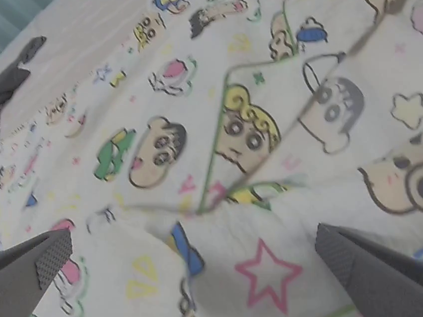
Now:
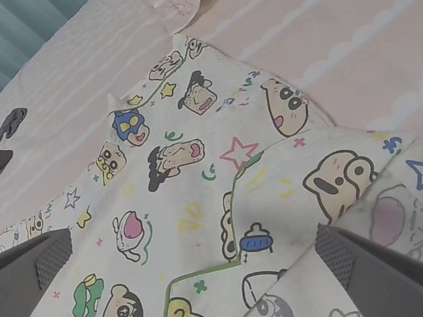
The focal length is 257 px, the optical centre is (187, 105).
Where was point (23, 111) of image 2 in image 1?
[42, 39]
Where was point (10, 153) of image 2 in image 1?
[27, 72]
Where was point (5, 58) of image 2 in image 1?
[18, 10]
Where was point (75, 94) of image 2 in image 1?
[103, 9]
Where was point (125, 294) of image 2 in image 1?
[164, 125]
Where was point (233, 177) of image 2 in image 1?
[282, 1]
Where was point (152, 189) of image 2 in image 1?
[195, 36]
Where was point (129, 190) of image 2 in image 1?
[168, 48]
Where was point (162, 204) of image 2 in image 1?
[208, 41]
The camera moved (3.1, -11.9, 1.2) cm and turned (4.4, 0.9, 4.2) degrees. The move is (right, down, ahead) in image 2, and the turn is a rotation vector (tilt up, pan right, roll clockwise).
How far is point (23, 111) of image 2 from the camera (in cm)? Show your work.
Match in image 1: (42, 39)
Lens distortion: too large to triangulate
Depth ≈ 62.9 cm
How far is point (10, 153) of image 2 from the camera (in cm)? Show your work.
Match in image 1: (27, 72)
Lens distortion: too large to triangulate
Depth ≈ 52.5 cm
